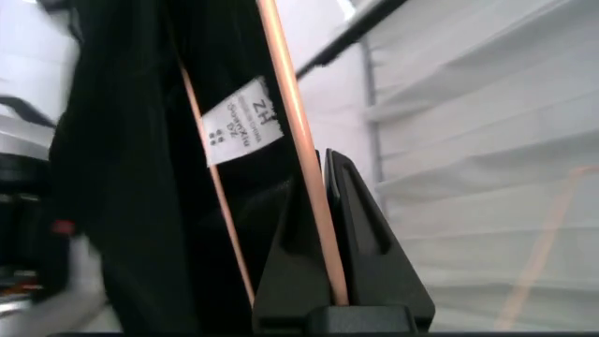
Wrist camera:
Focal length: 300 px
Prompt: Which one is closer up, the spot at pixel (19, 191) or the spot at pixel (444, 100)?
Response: Of the spot at pixel (19, 191) and the spot at pixel (444, 100), nearest the camera position is the spot at pixel (19, 191).

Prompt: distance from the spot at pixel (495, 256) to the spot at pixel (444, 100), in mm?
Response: The distance from the spot at pixel (495, 256) to the spot at pixel (444, 100) is 667 mm.

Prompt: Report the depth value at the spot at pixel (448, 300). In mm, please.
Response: The spot at pixel (448, 300) is at a depth of 1184 mm.

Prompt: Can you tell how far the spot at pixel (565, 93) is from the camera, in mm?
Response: The depth at the spot at pixel (565, 93) is 937 mm.

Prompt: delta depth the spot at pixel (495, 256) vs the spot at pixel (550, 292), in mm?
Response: Subtracting the depth of the spot at pixel (550, 292) from that of the spot at pixel (495, 256) gives 188 mm.

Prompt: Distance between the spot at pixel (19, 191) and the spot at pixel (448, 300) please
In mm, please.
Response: The real-world distance between the spot at pixel (19, 191) and the spot at pixel (448, 300) is approximately 1397 mm.

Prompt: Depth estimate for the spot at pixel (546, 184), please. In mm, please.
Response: The range from the camera to the spot at pixel (546, 184) is 992 mm.

